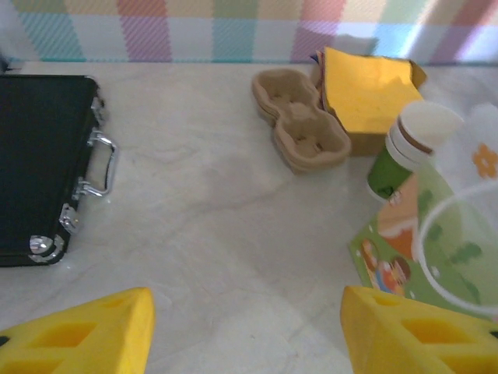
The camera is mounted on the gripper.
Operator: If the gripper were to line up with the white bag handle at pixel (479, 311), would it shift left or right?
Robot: right
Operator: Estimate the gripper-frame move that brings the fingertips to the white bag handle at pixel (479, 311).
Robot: right 184 mm, then down 119 mm, then forward 103 mm
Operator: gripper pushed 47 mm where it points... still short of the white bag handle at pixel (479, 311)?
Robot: yep
